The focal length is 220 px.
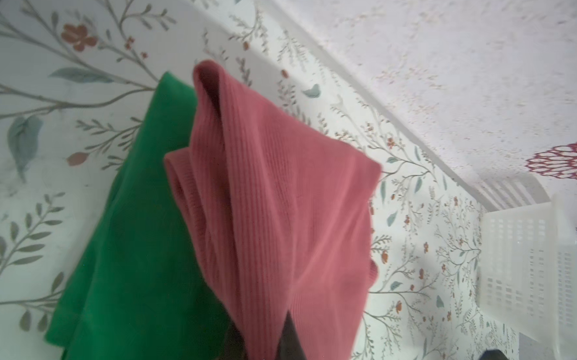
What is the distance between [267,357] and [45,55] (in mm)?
180

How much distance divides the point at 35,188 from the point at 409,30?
1.088ft

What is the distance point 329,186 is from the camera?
148mm

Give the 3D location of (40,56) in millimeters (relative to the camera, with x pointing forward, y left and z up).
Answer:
(108, 139, 66)

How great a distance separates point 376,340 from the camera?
0.28m

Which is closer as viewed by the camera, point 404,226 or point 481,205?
point 404,226

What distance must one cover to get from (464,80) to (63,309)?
0.42m

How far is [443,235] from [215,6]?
1.530 ft

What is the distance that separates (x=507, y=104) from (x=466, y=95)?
0.175ft

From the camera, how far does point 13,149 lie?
0.327ft

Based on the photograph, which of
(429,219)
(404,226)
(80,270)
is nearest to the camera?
(80,270)

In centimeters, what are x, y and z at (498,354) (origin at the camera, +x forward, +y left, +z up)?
(26.6, -22.7, -17.9)

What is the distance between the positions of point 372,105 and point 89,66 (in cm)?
29.5

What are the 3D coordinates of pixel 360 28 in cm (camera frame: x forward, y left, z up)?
(24.9, -7.5, 15.3)

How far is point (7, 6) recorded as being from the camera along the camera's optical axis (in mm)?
101

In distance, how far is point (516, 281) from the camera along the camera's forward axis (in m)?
0.45

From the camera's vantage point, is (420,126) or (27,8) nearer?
(27,8)

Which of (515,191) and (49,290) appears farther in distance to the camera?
(515,191)

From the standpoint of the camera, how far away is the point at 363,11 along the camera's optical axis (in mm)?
232

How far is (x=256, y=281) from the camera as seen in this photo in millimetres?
68

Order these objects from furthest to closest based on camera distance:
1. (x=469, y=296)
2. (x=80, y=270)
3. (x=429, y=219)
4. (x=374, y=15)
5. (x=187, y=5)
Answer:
(x=469, y=296), (x=429, y=219), (x=374, y=15), (x=187, y=5), (x=80, y=270)

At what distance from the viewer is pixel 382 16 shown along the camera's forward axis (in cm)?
23.5

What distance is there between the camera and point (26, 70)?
0.10 metres
